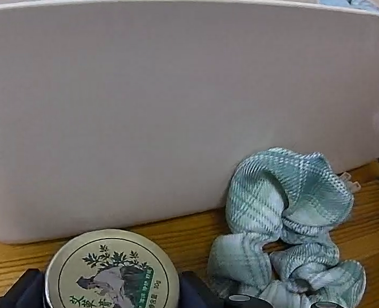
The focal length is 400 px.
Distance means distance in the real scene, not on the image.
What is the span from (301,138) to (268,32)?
0.235 feet

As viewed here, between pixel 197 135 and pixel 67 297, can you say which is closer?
pixel 67 297

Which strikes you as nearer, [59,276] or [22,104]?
[22,104]

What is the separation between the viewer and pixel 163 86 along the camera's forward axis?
125 millimetres

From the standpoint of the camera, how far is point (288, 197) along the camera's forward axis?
0.166 metres

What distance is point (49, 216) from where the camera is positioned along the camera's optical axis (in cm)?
15.2

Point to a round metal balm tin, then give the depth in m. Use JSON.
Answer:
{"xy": [111, 294], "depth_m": 0.130}

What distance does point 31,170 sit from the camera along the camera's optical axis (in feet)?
0.418

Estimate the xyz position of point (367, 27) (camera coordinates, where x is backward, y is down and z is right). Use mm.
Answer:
(-138, -49, 70)

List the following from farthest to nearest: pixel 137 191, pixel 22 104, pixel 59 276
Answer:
1. pixel 137 191
2. pixel 59 276
3. pixel 22 104

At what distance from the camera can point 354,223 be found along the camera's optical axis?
222 mm

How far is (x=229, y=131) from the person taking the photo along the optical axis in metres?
0.156

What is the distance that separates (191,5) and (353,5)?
2.442ft

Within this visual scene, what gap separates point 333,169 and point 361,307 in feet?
0.266

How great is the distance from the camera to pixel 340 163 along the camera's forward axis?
0.225 meters

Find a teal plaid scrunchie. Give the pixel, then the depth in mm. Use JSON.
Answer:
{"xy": [283, 229], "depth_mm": 173}

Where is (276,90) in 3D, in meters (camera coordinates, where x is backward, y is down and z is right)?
(-0.147, -0.024, 0.033)

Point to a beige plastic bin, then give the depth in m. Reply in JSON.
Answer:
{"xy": [155, 91], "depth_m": 0.125}

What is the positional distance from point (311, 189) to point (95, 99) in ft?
0.317

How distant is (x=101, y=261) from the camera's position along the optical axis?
0.452 ft
